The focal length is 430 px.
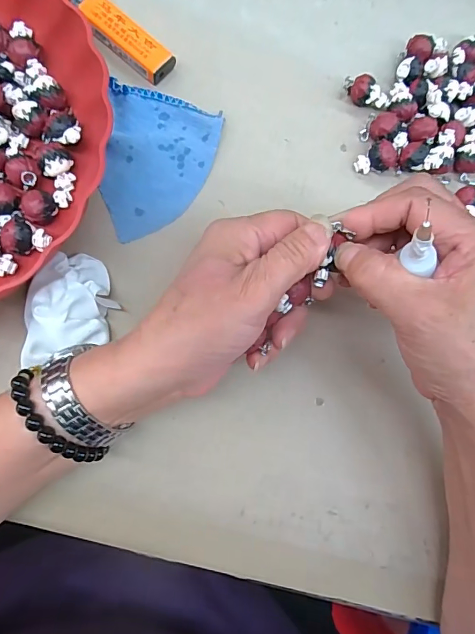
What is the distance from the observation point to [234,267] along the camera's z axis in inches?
8.11

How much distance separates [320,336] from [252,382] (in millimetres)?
56

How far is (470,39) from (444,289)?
250mm

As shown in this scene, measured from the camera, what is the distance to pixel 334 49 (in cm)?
33.1

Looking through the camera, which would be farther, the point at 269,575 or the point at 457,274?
the point at 269,575

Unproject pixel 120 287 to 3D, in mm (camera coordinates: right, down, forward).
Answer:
(-74, -19, 273)

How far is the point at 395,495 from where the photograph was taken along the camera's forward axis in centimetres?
27.3

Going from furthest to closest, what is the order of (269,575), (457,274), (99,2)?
(99,2) > (269,575) > (457,274)

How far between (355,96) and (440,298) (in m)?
0.19

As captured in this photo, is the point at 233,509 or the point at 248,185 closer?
the point at 233,509

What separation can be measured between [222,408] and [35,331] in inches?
4.71

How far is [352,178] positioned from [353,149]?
0.02 m

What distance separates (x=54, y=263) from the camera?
0.831ft

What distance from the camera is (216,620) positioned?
0.29 metres

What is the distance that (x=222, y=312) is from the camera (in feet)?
0.65

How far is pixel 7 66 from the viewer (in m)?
0.27

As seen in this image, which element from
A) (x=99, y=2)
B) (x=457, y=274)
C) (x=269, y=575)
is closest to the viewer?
(x=457, y=274)

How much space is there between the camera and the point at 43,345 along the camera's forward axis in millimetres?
249

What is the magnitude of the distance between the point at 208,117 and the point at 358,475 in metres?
0.26

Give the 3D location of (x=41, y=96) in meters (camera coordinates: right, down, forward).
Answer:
(-0.122, -0.137, 0.267)

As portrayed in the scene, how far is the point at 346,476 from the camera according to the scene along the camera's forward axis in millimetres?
273

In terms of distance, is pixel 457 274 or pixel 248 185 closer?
pixel 457 274

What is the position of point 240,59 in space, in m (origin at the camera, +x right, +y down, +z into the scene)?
(0.002, -0.190, 0.316)
